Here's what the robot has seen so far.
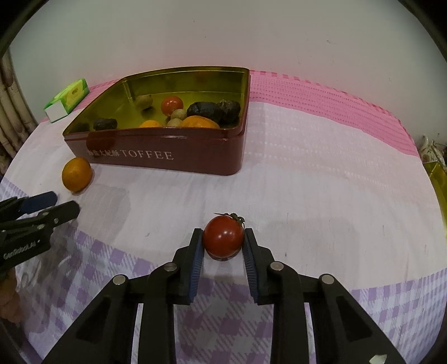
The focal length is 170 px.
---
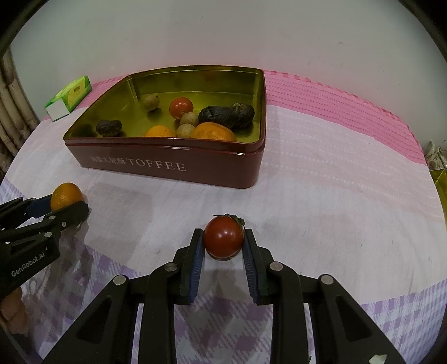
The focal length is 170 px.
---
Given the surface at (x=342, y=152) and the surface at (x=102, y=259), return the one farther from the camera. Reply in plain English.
The surface at (x=342, y=152) is further away.
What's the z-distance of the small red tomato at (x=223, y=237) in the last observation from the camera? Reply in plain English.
Depth: 10.1 centimeters.
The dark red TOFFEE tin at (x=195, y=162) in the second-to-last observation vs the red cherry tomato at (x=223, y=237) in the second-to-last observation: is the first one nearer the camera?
no
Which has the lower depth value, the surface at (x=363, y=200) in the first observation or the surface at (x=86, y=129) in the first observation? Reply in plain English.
The surface at (x=363, y=200) in the first observation is the nearer one.
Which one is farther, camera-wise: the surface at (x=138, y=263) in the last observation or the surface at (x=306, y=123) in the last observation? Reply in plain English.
That's the surface at (x=306, y=123) in the last observation.
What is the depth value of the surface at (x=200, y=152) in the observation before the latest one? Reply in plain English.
Roughly 13.6 centimeters from the viewpoint.
